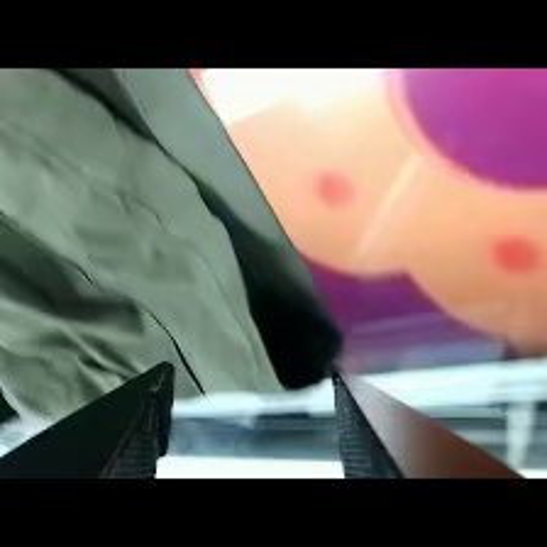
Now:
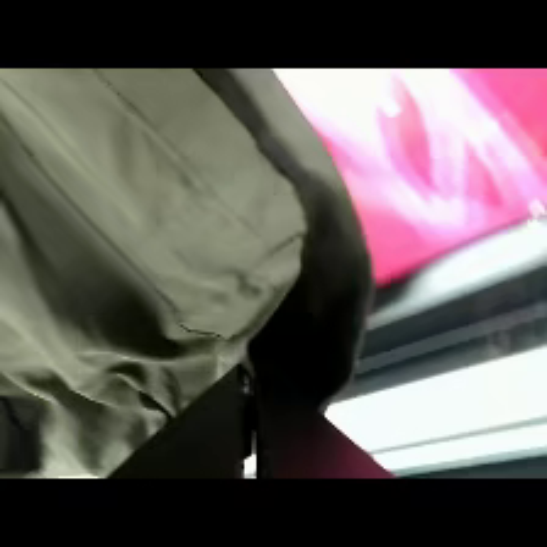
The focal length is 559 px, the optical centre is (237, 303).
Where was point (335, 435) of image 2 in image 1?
on the gripper
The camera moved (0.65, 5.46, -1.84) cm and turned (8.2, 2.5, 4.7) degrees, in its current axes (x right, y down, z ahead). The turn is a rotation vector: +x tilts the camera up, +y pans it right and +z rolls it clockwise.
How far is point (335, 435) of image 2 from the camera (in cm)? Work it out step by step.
Match in image 1: it moves with the camera, so can't triangulate
Estimated depth ≈ 11.6 cm
